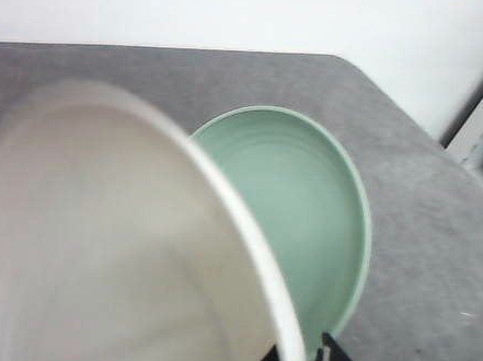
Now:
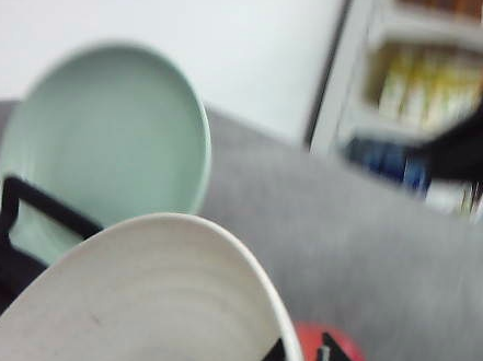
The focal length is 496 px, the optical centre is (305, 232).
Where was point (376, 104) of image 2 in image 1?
out of view
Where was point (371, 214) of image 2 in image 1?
out of view
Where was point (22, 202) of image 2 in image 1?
hidden
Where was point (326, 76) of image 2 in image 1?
out of view
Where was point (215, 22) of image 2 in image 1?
out of view
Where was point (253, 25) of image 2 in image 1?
out of view
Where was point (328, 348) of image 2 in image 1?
on the gripper
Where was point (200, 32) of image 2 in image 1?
out of view
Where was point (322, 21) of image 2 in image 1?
out of view
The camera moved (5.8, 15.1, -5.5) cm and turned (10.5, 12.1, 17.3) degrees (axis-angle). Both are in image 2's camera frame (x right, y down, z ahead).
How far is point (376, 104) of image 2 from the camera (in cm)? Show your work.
Same point in image 1: out of view, so can't triangulate
Estimated depth: about 155.5 cm
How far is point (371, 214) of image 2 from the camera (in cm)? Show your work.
Same point in image 1: out of view, so can't triangulate
Estimated depth: about 73.5 cm
